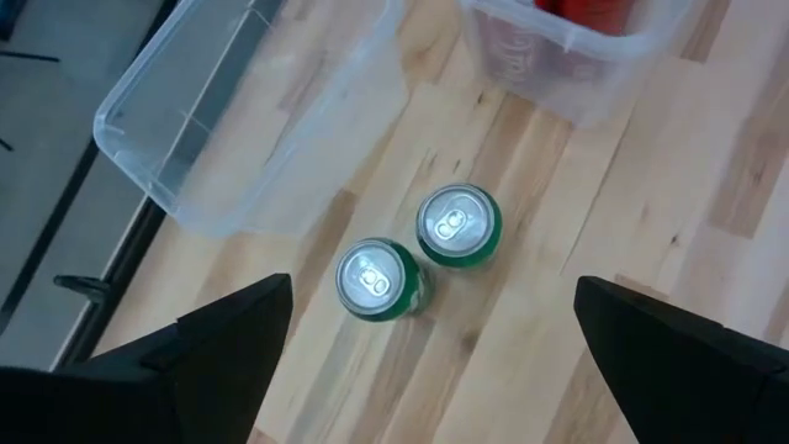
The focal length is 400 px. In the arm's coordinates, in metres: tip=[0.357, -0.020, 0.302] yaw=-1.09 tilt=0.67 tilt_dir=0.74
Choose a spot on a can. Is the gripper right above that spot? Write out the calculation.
Can: at (459, 217)
Where the gripper would land: (472, 332)
Offset right in the picture ≈ -0.002 m
Offset up in the picture ≈ 0.077 m
Picture right, in the arm's axes = (cos(yaw), sin(yaw)) = (cos(-1.09), sin(-1.09)) = (0.462, -0.887)
Picture up, in the arm's axes = (-sin(yaw), cos(yaw)) = (0.887, 0.462)
Move = offset right · picture right + offset up · picture up = -0.002 · (0.462, -0.887) + 0.077 · (0.887, 0.462) = (0.067, 0.037) m
New position = tip + move = (0.357, -0.020) + (0.067, 0.037) = (0.424, 0.017) m
Distance to move = √(0.067² + 0.037²) = 0.077 m
Lined up (within 0.02 m)? 0.077 ≥ 0.02, so no
